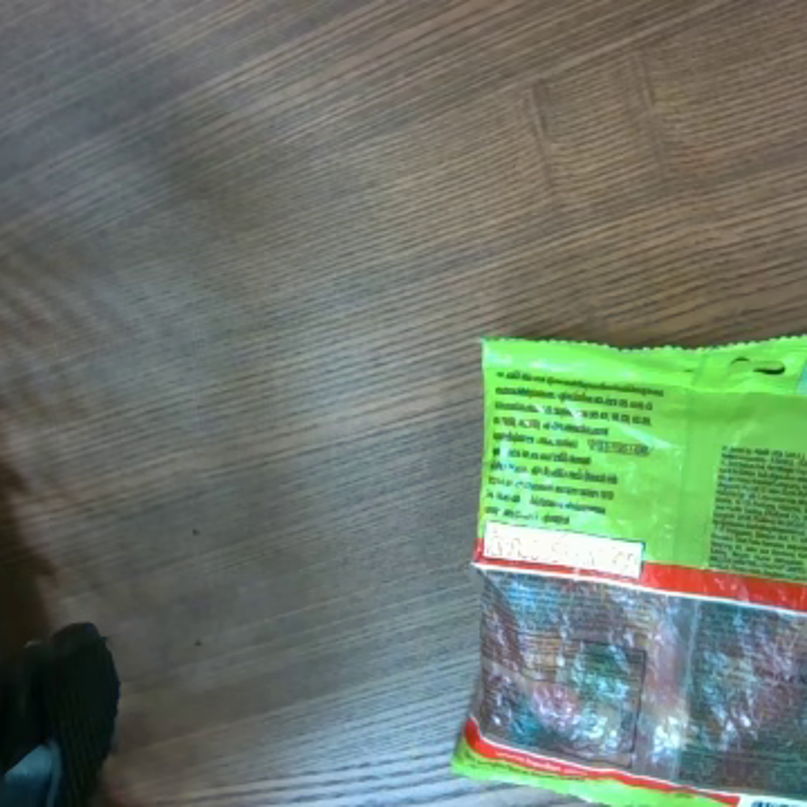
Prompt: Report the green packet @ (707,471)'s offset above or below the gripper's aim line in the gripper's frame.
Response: Down: 4.3 cm.

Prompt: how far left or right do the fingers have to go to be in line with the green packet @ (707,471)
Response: Right: 6.8 cm.

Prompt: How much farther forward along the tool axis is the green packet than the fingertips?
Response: 11.8 cm.

